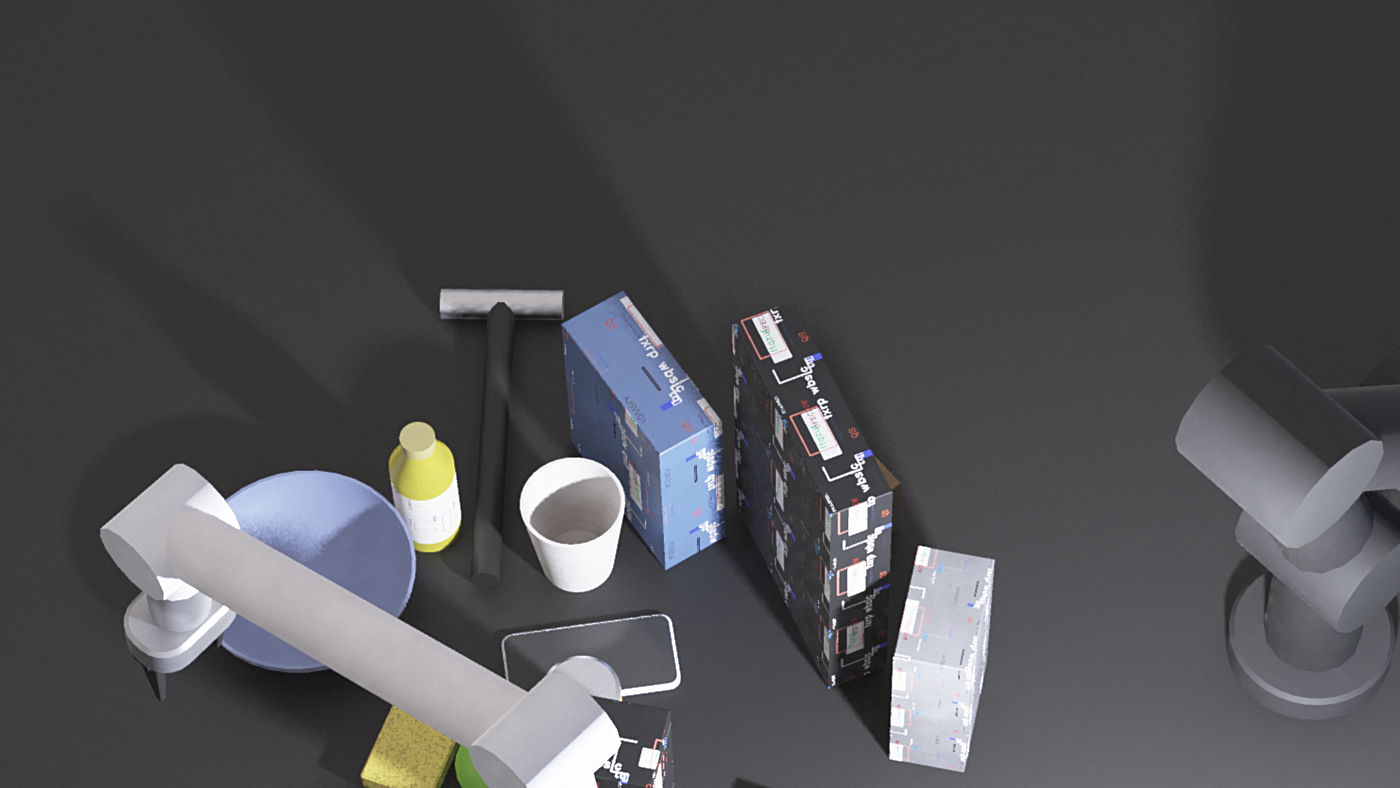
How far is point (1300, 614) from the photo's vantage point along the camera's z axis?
3564mm

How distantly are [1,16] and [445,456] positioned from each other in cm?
72.9

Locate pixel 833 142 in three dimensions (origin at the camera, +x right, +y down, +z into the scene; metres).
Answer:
(0.124, -0.234, 3.979)

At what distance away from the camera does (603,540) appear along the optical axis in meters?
3.65

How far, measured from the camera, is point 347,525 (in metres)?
3.75

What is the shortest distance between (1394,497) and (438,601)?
84.3 cm

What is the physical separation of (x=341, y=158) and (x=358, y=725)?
594 mm

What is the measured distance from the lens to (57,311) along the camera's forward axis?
153.43 inches

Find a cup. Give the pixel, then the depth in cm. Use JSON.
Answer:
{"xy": [574, 521], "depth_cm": 375.0}

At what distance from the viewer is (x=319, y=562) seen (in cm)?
374.8

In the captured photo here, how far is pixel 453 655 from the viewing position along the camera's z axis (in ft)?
9.70

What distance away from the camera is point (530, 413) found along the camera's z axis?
12.564 ft

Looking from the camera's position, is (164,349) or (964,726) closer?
(964,726)

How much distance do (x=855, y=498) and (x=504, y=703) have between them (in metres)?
0.60

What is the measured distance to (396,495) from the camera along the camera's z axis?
145.48 inches

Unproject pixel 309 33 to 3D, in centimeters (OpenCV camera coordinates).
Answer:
(-37.0, -34.1, 405.8)

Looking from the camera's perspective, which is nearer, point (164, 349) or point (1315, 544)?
point (1315, 544)

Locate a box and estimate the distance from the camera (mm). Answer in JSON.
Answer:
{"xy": [812, 494], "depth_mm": 3463}

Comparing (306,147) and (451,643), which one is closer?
(451,643)
